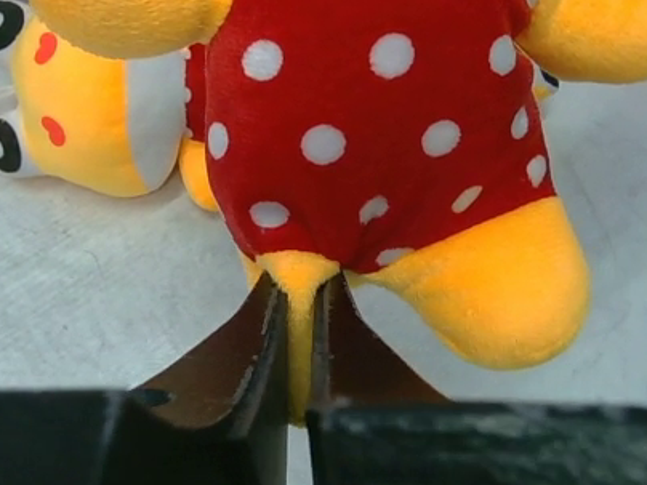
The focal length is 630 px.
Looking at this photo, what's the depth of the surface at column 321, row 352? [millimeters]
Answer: 95 millimeters
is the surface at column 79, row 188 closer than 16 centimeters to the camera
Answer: no
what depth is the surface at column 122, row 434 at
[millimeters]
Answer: 36 millimeters
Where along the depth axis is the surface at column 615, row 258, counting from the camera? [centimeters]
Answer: 39.6 centimeters
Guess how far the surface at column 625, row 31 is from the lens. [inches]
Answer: 4.9 inches
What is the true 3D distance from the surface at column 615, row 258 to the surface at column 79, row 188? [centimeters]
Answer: 33.1 centimeters
